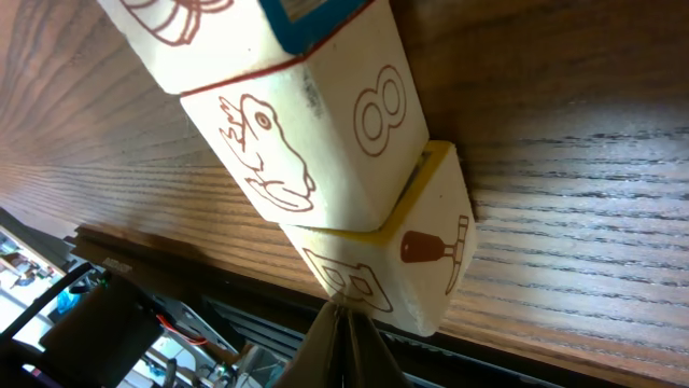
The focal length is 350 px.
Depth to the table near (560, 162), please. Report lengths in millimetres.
68 millimetres.

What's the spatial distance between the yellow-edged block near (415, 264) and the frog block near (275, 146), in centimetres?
3.5 centimetres.

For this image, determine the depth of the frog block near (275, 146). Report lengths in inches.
2.2 inches.

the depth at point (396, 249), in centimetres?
6.3 centimetres.

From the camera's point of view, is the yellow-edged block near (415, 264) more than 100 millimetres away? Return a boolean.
False

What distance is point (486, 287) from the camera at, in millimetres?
105 millimetres.

